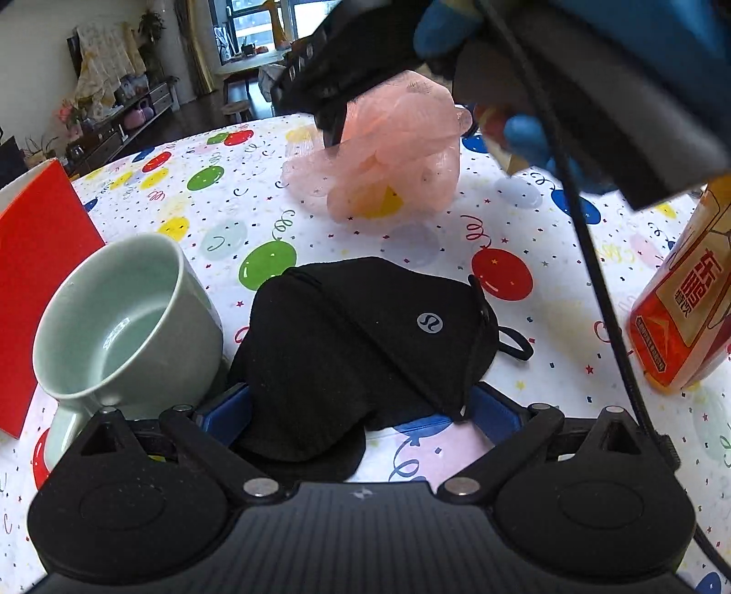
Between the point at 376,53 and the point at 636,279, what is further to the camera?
the point at 636,279

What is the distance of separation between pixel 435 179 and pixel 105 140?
320.1cm

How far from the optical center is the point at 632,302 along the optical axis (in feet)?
0.574

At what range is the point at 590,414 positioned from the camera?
0.443ft

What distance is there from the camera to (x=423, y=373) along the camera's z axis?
0.476 feet

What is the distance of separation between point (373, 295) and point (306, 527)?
0.122m

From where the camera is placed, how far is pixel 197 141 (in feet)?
1.297

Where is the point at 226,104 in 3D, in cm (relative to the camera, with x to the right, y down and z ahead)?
(-120.0, -178.2, 248.9)

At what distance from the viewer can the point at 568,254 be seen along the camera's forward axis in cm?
20.6

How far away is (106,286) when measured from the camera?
0.136m

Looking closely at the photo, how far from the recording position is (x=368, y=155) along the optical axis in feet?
0.666

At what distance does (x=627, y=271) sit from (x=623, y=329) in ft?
0.197

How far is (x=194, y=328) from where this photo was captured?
11.5 centimetres

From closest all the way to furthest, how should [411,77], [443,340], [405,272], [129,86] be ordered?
[443,340] < [405,272] < [411,77] < [129,86]

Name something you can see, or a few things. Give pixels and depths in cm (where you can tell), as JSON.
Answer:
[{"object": "pink mesh bath pouf", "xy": [392, 151]}, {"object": "orange bottle", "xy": [685, 311]}, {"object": "balloon-print tablecloth", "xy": [227, 215], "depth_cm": 26.1}, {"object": "black face mask", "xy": [366, 337], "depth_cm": 15.0}, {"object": "red box", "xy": [37, 273]}, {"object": "pale green cup", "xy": [123, 323], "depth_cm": 15.2}]

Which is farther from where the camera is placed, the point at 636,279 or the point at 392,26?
the point at 636,279

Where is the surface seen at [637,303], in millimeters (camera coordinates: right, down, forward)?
(164, -1, 155)

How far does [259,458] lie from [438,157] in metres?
0.197
